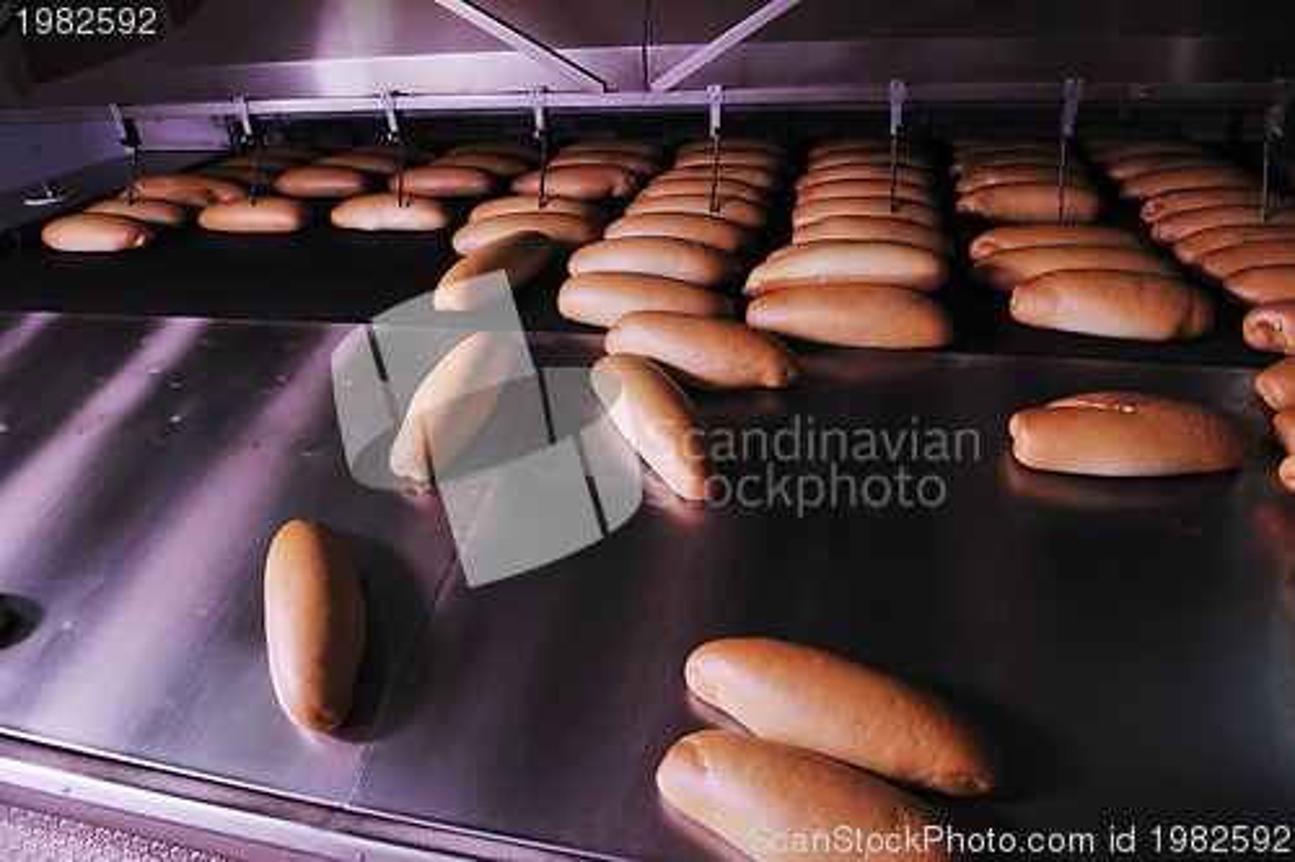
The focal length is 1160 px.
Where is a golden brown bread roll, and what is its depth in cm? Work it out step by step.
Pixel: (845, 713)
Endpoints: (690, 656), (1001, 770)
Apparent size = √((1001 - 690)² + (770 - 656)²) = 331 px
Actual size ≈ 23.0 cm
Depth = focal length · actual size / apparent size = 1160 · 23.0 / 331 = 80.6 cm
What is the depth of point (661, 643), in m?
0.92
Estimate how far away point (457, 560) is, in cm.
101.6
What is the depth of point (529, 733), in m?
0.85
